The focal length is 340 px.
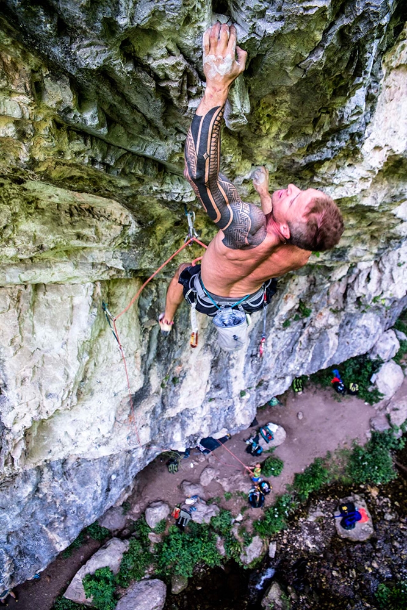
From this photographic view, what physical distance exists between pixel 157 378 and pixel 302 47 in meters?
4.73

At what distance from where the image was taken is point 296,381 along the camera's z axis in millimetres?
10055

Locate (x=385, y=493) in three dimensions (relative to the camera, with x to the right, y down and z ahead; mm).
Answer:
(4723, 4889, 8836)

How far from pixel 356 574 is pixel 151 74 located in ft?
32.7

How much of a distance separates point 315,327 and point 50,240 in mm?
6573

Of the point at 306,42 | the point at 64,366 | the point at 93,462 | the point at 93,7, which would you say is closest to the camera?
the point at 93,7

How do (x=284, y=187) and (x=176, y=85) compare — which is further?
(x=284, y=187)

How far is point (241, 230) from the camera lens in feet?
7.70

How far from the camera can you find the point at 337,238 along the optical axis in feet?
7.04

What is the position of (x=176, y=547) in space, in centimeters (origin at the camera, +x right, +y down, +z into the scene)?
(-61, 553, 778)

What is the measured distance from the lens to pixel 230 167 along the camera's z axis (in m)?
2.88

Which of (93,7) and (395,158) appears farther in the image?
(395,158)

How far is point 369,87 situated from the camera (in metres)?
2.48

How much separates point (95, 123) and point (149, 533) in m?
8.81

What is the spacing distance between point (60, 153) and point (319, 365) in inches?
341

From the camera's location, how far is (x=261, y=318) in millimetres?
6043

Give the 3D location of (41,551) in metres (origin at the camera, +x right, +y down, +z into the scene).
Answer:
(-2.98, 4.53, 6.27)

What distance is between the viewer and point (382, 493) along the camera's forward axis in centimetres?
884

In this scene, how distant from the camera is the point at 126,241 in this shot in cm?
349

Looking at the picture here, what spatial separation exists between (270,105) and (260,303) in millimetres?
1755

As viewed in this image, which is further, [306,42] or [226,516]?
[226,516]

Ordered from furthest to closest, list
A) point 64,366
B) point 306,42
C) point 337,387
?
point 337,387
point 64,366
point 306,42

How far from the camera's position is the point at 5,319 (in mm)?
3562
